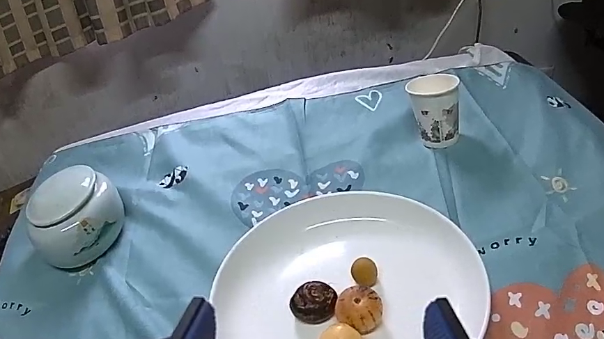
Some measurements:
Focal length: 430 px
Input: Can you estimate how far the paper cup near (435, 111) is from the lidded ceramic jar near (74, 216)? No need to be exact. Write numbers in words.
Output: Forty-six centimetres
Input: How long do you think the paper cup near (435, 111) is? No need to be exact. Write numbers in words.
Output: Ten centimetres
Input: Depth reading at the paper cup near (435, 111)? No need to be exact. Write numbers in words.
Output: Fifty-two centimetres
